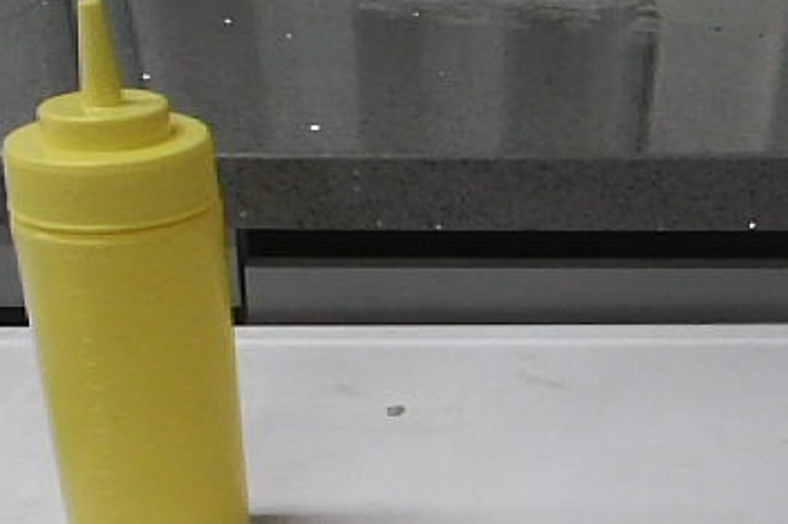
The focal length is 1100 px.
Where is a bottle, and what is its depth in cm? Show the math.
Location: (113, 186)
Opposite edges: (25, 291), (226, 262)
Apparent span = √((226 − 25)² + (291 − 262)²) = 203 px
True span ≈ 6.0 cm
Distance from the camera = focal length × true span ÷ apparent span = 1100 × 6.0 ÷ 203 = 32.5 cm
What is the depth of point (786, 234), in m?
0.600
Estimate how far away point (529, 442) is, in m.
0.488
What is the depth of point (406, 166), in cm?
54.8
